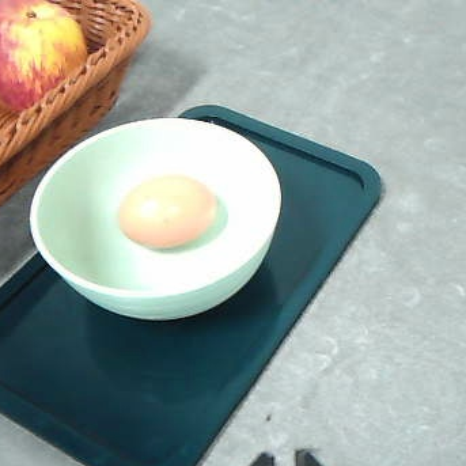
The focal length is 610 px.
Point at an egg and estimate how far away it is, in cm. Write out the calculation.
Location: (170, 209)
Opposite edges: (118, 211), (215, 211)
Size in the image = 215 - 118 = 97 px
Real size ≈ 5.9 cm
Depth = focal length * real size / size in the image = 610 * 5.9 / 97 = 37.1 cm
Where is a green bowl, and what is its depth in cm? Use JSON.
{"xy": [131, 279], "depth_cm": 37.3}
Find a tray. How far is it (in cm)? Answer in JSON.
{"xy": [133, 397], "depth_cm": 33.6}
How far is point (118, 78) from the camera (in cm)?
44.9
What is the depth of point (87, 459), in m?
0.312
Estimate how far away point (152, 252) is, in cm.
38.4
